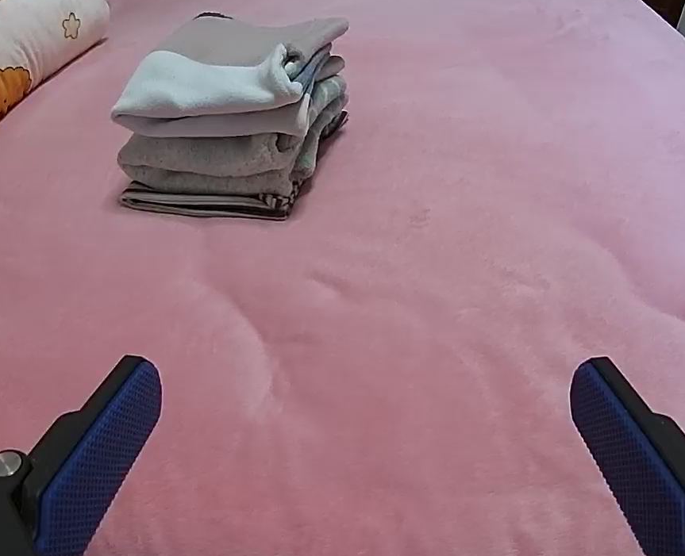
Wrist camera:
Between the point at <682, 552> and the point at <619, 73>, the more distant from the lens is the point at <619, 73>.
Looking through the camera, the point at <81, 458> is about 7.6 cm away.
Of the point at <36, 81> and the point at <222, 200>, the more remote from the camera is the point at <36, 81>.
The segment joining the point at <250, 485> and the point at <36, 81> has a length of 96.6 cm.
The range from the camera to the point at <479, 34> is 89.4 cm.
A straight line from the point at <222, 200> to the point at <619, 73> would be 75.5 cm long.
The depth of the point at <250, 485> is 33.3 cm.
